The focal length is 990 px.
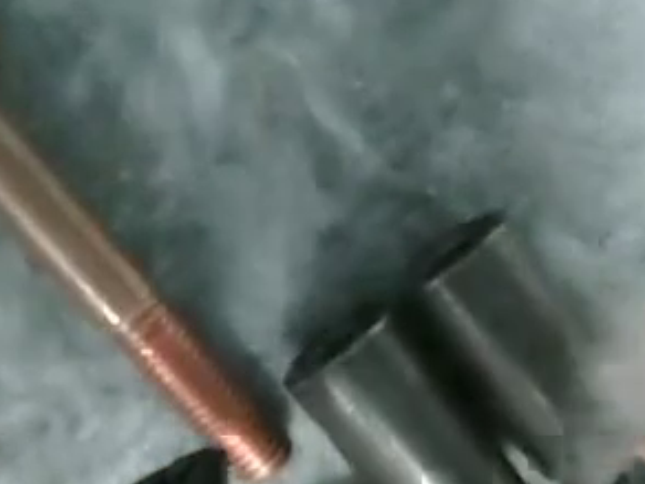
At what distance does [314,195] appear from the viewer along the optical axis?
0.136 meters

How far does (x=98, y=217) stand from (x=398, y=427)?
0.154ft

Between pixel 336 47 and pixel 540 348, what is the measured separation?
48mm

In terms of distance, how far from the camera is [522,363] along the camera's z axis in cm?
12.6

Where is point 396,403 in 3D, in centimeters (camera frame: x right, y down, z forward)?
(0.9, 2.0, 12.3)

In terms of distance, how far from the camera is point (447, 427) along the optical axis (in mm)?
125

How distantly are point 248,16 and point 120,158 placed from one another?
25mm

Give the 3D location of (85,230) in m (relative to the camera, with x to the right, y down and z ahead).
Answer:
(-0.030, -0.001, 0.126)

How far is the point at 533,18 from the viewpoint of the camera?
0.459ft

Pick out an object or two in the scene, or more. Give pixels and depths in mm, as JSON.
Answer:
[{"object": "bolts", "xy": [47, 239], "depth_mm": 125}]

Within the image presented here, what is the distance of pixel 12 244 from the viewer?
130mm

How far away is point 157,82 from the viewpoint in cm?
13.2

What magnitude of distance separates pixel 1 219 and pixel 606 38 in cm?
8.5

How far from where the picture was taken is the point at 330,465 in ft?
0.453

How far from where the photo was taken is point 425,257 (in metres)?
0.136
